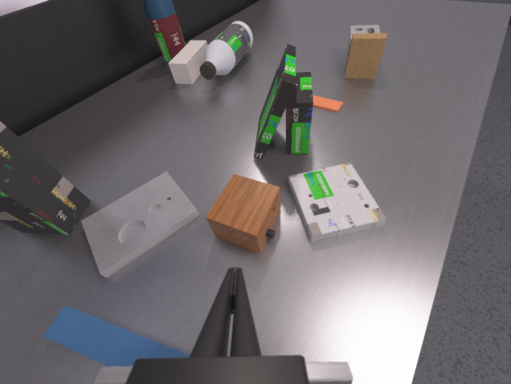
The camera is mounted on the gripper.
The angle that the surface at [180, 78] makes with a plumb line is 0°.
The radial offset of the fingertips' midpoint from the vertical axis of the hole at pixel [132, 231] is 17.0 cm.
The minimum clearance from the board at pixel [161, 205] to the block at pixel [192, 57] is 25.9 cm.
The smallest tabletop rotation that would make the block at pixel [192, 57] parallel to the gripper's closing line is 74°.
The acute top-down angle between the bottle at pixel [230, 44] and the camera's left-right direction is 69°.
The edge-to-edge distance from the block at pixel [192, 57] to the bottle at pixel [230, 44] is 1.9 cm.
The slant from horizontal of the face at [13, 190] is 90°.
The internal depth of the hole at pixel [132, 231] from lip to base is 0.5 cm.
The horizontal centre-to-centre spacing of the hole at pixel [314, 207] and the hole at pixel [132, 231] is 21.6 cm.
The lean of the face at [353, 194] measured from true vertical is 90°.
